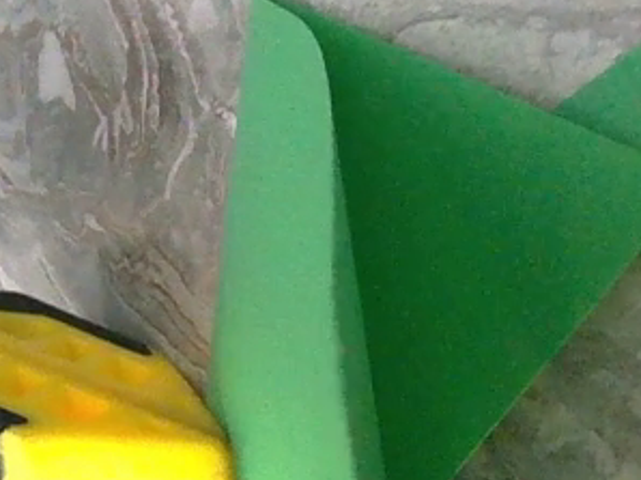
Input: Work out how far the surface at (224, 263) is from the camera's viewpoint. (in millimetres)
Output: 151
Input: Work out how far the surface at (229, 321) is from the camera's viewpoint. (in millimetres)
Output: 149
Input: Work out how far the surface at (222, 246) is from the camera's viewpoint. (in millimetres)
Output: 154
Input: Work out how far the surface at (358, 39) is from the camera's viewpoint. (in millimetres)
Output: 114
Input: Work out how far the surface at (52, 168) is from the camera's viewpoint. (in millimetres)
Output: 211
